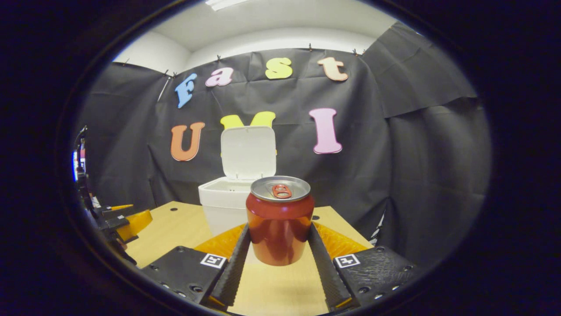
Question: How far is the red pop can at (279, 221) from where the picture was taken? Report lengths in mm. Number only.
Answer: 96

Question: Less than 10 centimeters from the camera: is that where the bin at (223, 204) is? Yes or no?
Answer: no

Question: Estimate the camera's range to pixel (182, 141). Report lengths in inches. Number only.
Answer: 31.8

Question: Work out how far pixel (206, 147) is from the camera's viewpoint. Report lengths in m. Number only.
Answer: 0.810

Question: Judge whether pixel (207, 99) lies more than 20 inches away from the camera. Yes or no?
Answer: yes

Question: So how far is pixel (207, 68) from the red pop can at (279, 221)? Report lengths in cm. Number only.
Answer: 135.0

